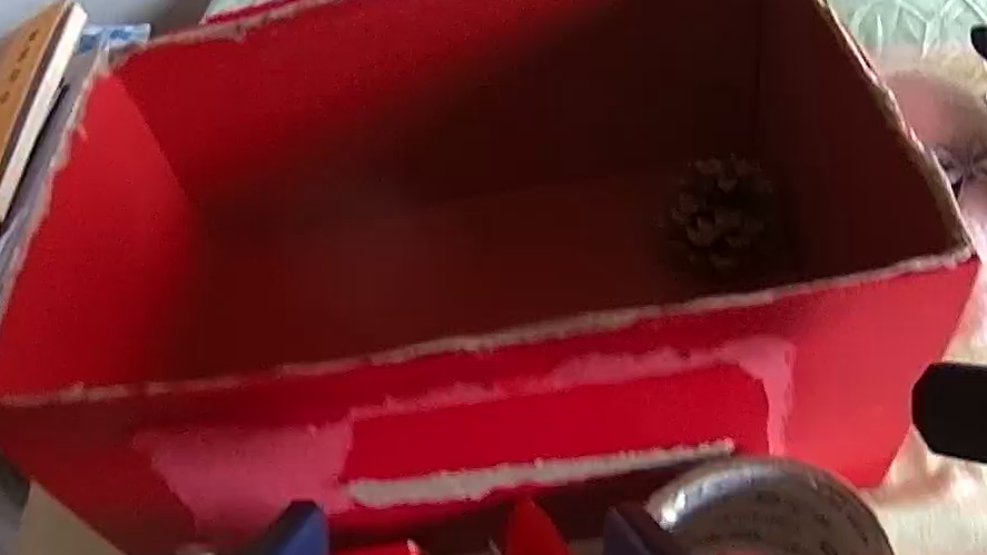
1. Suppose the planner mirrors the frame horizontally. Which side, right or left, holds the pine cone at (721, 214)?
Left
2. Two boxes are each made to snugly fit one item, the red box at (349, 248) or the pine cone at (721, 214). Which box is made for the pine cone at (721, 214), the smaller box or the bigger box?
The smaller box
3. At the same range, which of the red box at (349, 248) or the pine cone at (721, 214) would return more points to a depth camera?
The red box
